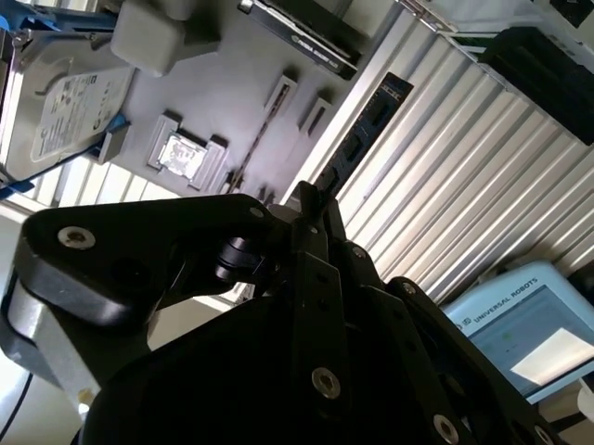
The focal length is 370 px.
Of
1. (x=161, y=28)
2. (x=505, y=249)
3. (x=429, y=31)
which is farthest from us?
(x=505, y=249)

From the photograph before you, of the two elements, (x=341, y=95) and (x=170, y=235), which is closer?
(x=170, y=235)

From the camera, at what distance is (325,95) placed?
328mm

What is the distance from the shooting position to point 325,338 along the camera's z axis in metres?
0.073

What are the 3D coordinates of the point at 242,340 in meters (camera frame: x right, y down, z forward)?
(-0.011, 0.024, 0.074)

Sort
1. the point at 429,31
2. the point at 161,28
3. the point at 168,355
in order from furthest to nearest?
the point at 429,31, the point at 161,28, the point at 168,355

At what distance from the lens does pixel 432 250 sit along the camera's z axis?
41.1 centimetres

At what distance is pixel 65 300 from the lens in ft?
0.218

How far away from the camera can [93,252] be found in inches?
2.79

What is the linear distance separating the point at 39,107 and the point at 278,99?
0.173 m

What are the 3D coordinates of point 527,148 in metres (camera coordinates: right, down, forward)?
(0.227, -0.072, 0.356)

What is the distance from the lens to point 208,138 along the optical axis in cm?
34.6

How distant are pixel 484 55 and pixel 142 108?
27.7 cm

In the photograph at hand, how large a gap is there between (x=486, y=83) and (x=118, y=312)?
361mm

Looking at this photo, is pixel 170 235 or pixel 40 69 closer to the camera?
pixel 170 235

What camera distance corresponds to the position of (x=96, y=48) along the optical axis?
23.9cm

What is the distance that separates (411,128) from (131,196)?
0.290 metres

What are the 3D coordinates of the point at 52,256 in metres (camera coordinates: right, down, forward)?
(-0.044, 0.006, 0.066)

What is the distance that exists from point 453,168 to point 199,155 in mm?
249

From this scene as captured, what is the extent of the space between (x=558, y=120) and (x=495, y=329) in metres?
0.286

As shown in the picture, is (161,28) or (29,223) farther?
(161,28)

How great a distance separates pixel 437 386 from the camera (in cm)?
7.3

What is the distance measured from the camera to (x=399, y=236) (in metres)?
0.403
